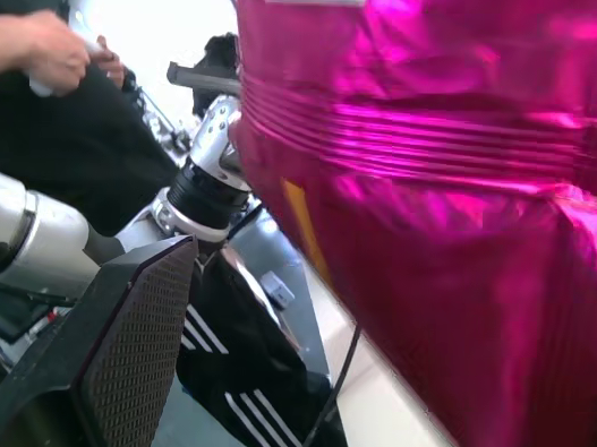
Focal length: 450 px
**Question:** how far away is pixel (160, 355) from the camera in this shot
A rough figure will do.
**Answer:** Close to 8 centimetres.

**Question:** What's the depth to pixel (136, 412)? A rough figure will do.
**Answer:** It's 7 centimetres away.

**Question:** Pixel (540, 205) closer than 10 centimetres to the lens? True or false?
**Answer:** true

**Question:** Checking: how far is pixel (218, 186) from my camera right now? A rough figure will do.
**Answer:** About 34 centimetres.

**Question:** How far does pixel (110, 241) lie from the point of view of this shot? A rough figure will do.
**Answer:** Depth: 36 centimetres.

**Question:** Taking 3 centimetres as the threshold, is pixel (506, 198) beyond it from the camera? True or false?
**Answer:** true

